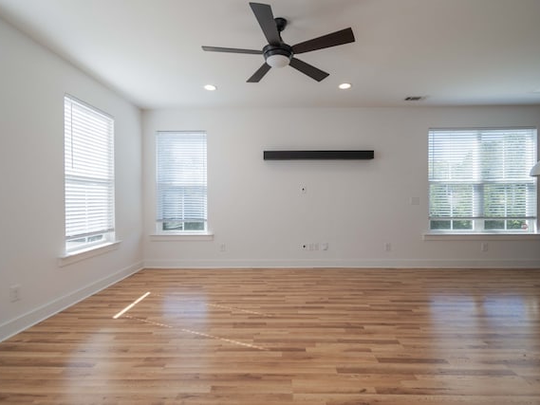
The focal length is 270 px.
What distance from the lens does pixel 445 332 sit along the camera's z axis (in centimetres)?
243

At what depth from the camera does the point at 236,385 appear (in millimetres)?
1774

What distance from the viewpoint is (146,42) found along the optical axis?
8.75 ft

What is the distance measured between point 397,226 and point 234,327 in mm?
3384

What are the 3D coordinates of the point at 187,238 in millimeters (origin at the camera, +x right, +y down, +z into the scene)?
(-1428, 624, 4779)

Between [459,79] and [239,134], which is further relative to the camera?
[239,134]

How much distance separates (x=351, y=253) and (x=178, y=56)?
3.86 m

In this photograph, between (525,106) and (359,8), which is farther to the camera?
(525,106)

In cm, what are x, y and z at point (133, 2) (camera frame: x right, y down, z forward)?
(-105, -155, 214)

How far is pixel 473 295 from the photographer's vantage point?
3327 mm

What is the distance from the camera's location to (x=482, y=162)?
4.58 meters

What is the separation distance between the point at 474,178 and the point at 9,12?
243 inches

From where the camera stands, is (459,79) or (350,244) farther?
(350,244)

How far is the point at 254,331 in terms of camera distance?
248 cm

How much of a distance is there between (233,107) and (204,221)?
2.02 m

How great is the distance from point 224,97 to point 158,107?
1.31 meters

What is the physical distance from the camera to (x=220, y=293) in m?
3.48

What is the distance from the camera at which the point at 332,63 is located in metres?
3.06

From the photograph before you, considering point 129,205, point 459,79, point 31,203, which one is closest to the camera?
point 31,203

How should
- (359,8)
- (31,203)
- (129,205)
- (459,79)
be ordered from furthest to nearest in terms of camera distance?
(129,205) → (459,79) → (31,203) → (359,8)

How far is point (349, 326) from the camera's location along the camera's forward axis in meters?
2.55

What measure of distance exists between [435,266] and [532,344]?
8.28 ft

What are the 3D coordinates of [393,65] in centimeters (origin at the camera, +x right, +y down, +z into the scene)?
(142, -157, 312)
